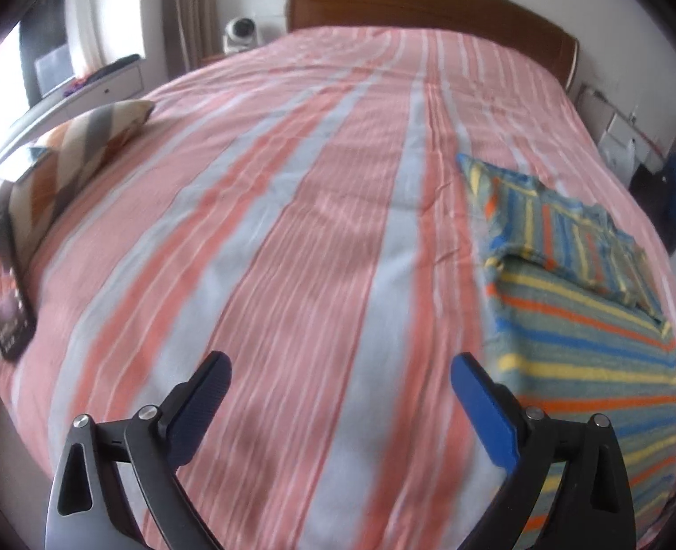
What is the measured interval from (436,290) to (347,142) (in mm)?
207

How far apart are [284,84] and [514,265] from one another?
1.687 ft

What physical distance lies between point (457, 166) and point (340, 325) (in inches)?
9.74

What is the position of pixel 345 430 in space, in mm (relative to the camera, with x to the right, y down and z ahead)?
(4, 79, 124)

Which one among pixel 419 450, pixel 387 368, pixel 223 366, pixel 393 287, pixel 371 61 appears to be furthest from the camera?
pixel 371 61

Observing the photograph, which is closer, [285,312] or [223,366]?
[223,366]

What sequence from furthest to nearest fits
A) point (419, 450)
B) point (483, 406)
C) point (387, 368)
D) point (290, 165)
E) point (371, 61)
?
point (371, 61) → point (290, 165) → point (387, 368) → point (419, 450) → point (483, 406)

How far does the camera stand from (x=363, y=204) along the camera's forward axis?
0.742 feet

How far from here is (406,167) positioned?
0.886 ft

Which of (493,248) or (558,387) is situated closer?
(558,387)

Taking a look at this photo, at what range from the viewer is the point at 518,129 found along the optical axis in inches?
18.34

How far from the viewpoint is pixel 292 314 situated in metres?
0.161

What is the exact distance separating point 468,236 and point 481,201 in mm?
58

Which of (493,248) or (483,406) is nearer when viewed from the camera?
(483,406)

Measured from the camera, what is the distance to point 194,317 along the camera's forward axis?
0.152 meters

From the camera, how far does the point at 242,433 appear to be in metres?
0.118

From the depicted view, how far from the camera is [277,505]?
9.7 cm

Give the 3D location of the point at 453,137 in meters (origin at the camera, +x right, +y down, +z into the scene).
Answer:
(0.172, -0.205, 0.345)

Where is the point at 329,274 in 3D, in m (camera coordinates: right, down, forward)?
(-0.006, 0.000, 0.180)

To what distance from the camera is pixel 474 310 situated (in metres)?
0.171

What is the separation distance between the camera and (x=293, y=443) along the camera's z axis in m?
0.118

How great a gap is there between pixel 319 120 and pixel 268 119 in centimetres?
7.1

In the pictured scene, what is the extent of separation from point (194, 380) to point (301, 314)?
0.088 metres
